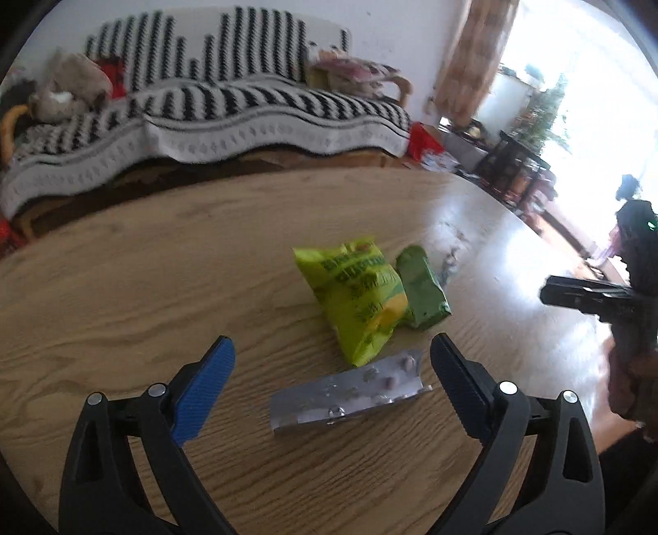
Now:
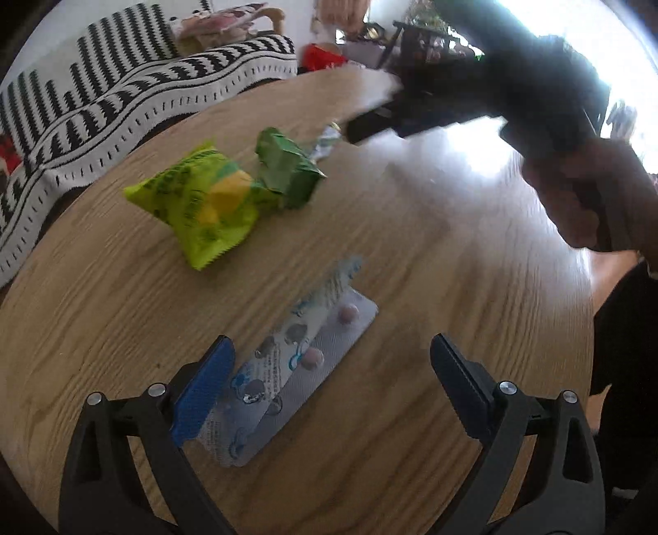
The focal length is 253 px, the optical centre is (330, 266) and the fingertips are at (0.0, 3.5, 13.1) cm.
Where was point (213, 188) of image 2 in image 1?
[387, 302]
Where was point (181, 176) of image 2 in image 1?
[364, 278]
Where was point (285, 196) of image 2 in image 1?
[421, 321]
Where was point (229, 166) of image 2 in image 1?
[399, 284]
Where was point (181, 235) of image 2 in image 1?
[342, 326]
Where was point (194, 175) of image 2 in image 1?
[377, 285]
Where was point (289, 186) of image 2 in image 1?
[428, 316]
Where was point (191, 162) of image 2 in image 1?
[373, 267]
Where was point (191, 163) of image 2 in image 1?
[374, 268]
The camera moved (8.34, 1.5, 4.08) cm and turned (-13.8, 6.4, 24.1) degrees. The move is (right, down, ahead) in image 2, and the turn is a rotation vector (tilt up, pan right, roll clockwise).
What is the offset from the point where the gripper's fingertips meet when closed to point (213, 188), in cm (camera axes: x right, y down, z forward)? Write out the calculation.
In image 1: (387, 302)
Lens distortion: too large to triangulate
Depth by eye ≈ 12.6 cm
Right of the camera ≈ -6.6 cm
Down from the camera ≈ -4.4 cm
Offset = (right, down, depth) - fingertips = (-6.6, -4.4, 12.6) - (0.0, 3.5, 13.1) = (-6.6, -7.9, -0.5) cm
If I closed now, would that point be between the fingertips? no
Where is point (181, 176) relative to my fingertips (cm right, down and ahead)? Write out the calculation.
In image 1: (364, 278)
Lens distortion: too large to triangulate
Depth by eye ≈ 12.0 cm
Right of the camera ≈ -8.6 cm
Down from the camera ≈ -5.2 cm
Offset = (right, down, depth) - fingertips = (-8.6, -5.2, 12.0) - (0.0, 3.5, 13.1) = (-8.6, -8.7, -1.1) cm
If I closed now, would that point be between the fingertips? no
